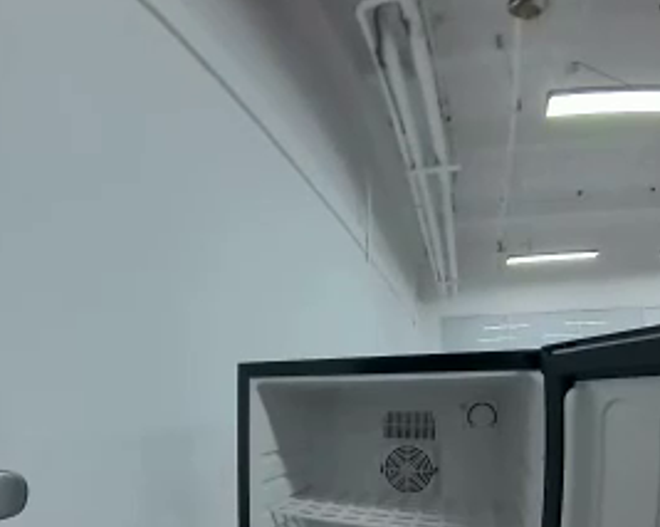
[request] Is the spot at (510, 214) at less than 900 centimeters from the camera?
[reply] yep
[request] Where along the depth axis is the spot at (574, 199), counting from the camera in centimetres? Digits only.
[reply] 391
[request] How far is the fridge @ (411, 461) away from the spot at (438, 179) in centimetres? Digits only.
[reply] 249
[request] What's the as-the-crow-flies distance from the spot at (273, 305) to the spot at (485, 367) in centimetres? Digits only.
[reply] 89
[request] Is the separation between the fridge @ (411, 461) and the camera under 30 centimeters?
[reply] nope
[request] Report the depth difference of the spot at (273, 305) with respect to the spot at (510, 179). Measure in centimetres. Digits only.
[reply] -250
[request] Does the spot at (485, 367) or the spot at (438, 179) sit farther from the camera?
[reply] spot at (438, 179)
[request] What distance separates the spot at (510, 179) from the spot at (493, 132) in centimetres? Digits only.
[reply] 66
